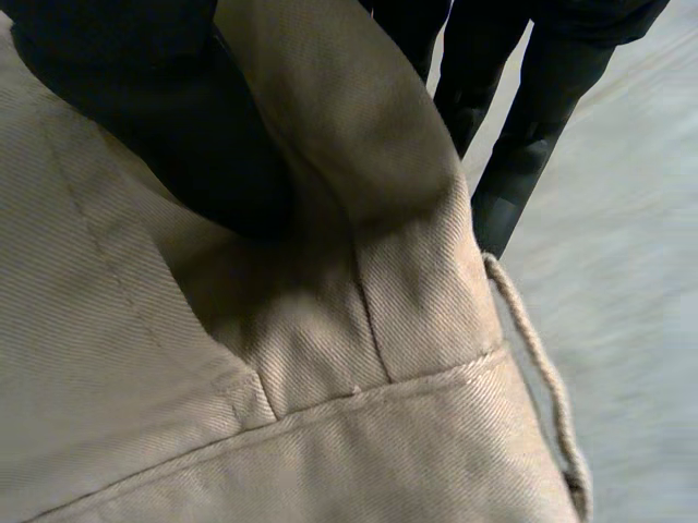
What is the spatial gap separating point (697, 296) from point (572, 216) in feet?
0.627

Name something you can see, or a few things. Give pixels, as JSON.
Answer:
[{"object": "loose cord", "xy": [553, 381]}, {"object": "waistband", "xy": [416, 294]}]

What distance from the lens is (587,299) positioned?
601 mm

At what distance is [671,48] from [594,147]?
0.202 m

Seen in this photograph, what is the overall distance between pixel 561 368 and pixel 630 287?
0.151m

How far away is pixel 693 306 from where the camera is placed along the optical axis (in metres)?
0.575

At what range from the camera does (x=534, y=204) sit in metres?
0.645

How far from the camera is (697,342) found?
565 mm

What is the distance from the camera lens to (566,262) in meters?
0.617

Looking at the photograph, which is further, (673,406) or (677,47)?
(677,47)

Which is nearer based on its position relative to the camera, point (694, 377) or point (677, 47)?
point (694, 377)

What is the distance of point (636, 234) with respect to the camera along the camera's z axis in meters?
0.609

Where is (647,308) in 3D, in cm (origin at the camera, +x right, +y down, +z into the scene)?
(41.5, 7.0, 58.5)

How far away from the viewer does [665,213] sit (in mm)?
608

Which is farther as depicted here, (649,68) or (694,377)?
(649,68)

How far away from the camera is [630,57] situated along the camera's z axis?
66.9 cm

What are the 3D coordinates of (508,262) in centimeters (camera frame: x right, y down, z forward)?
(24.1, 0.6, 63.2)

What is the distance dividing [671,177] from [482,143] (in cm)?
27.1
